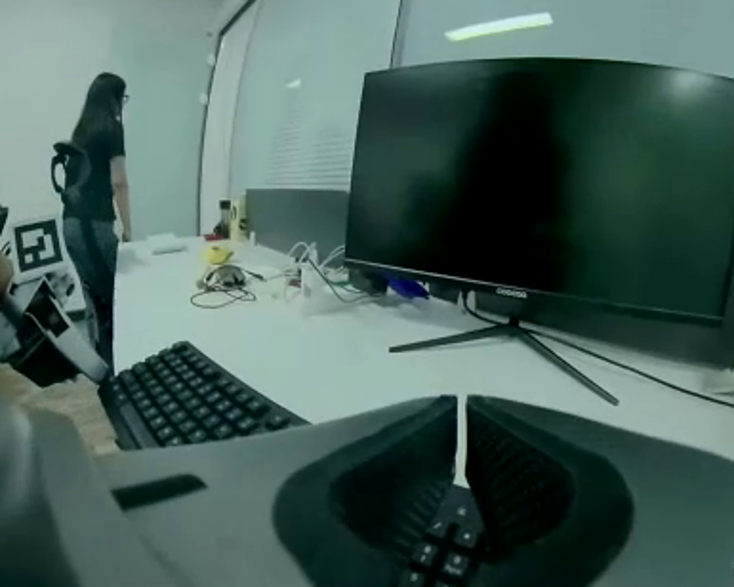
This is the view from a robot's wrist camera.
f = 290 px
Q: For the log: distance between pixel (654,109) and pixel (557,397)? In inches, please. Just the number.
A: 16.0
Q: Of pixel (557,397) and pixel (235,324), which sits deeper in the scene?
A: pixel (235,324)
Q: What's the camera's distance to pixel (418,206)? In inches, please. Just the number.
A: 17.1
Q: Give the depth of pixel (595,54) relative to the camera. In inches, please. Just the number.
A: 12.1
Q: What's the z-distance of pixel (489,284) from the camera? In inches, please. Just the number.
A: 15.4
